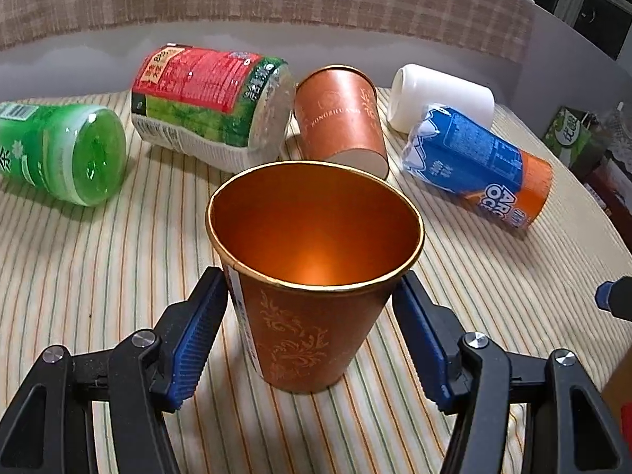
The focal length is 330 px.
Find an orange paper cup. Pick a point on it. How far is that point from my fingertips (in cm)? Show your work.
Where the fingertips would meet: at (307, 277), depth ≈ 13.1 cm
Orange paper cup: at (337, 99), depth ≈ 21.9 cm
Ahead = object depth - fingertip depth = 21.9 - 13.1 = 8.8 cm
Right of the fingertips ≈ 2.1 cm
Down from the fingertips ≈ -9.9 cm
Distance = √(ahead² + right² + down²) = √(8.8² + 2.1² + (-9.9)²) = 13.4 cm
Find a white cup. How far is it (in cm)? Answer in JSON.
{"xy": [417, 87], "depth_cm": 27.0}
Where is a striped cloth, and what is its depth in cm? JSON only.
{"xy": [87, 283], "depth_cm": 14.8}
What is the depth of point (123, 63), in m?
0.31
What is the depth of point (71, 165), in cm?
14.7
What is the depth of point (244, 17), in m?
0.32
